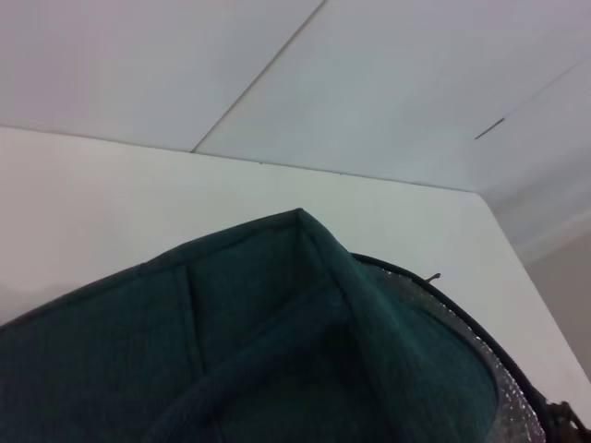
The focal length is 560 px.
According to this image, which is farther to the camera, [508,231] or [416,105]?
[508,231]

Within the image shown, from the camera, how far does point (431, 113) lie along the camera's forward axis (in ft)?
2.029

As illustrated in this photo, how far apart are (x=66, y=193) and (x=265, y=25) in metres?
0.190

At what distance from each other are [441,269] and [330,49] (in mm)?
370

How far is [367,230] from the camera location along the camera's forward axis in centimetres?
65.5

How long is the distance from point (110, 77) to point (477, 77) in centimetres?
36.8

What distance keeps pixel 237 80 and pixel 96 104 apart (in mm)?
110

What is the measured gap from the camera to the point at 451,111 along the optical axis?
0.630m

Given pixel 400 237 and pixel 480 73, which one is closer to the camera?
pixel 480 73

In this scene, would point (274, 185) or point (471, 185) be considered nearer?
point (274, 185)

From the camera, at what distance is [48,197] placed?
40.6 cm

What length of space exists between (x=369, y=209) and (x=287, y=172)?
129 millimetres

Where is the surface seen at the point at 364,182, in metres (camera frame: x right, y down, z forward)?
(0.094, -0.053, 0.710)

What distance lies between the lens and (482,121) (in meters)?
0.681

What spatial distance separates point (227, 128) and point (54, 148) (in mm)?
148

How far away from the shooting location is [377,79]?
519 mm

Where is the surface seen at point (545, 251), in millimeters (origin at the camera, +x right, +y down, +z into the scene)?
(669, 72, 1486)

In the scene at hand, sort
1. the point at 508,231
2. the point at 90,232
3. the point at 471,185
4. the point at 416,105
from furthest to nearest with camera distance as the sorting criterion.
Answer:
the point at 508,231
the point at 471,185
the point at 416,105
the point at 90,232

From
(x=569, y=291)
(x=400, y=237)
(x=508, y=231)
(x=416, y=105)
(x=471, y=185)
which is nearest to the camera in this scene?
(x=416, y=105)

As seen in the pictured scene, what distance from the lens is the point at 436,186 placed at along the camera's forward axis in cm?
84.0

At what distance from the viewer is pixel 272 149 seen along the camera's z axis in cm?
57.2

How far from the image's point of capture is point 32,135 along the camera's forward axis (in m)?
0.425

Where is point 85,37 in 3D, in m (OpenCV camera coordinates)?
(-0.130, -0.119, 0.362)
